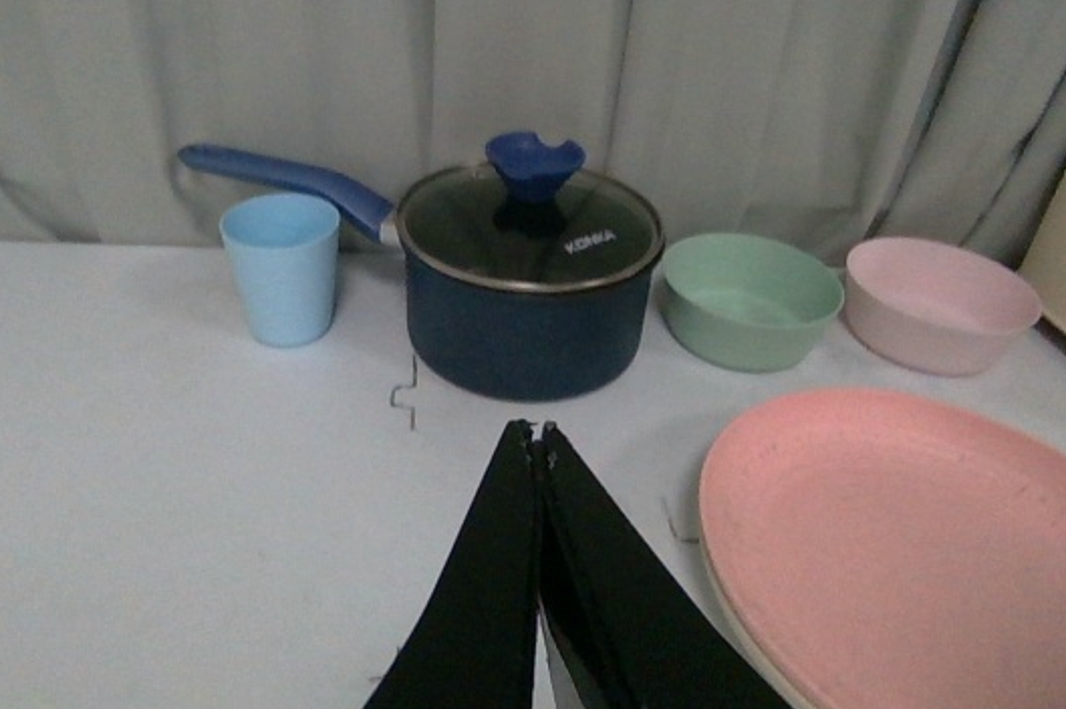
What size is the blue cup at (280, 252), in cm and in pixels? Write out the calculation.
True size ≈ 10.3 cm
Endpoints: (280, 194), (280, 345)
Apparent size = 345 − 194 = 151 px
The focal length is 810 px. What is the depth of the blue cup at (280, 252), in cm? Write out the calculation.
Depth = focal length × true size / apparent size = 810 × 10.3 / 151 = 55.3 cm
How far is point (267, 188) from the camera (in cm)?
59.5
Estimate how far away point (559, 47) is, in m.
0.532
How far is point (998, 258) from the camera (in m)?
0.632
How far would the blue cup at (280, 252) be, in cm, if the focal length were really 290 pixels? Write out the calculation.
Depth = focal length × true size / apparent size = 290 × 10.3 / 151 = 19.8 cm
